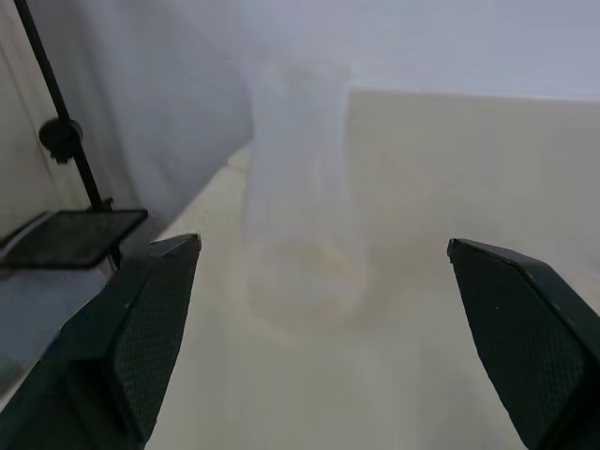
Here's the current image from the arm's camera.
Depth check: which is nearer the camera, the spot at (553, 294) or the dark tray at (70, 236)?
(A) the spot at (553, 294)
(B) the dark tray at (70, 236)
(A)
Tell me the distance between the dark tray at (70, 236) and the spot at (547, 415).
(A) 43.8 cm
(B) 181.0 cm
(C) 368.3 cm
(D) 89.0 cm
(D)
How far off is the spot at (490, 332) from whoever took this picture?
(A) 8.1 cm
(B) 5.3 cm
(A)
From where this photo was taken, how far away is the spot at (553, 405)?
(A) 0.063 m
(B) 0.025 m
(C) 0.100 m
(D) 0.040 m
(A)
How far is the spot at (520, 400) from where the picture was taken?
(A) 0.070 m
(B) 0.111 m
(A)
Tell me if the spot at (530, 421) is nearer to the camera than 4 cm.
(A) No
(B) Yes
(A)
